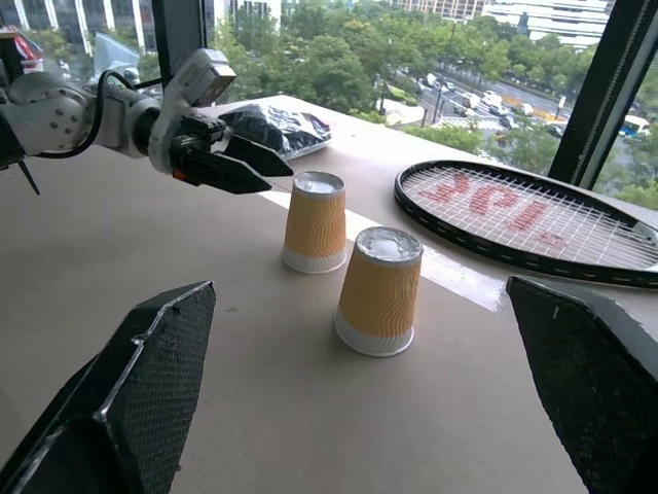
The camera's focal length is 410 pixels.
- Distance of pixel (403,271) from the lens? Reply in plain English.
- It's 0.297 m away.
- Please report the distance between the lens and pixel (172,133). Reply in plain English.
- 0.367 m.
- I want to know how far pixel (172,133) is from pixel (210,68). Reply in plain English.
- Just about 0.068 m.
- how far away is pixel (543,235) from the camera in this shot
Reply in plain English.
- Close to 0.486 m.
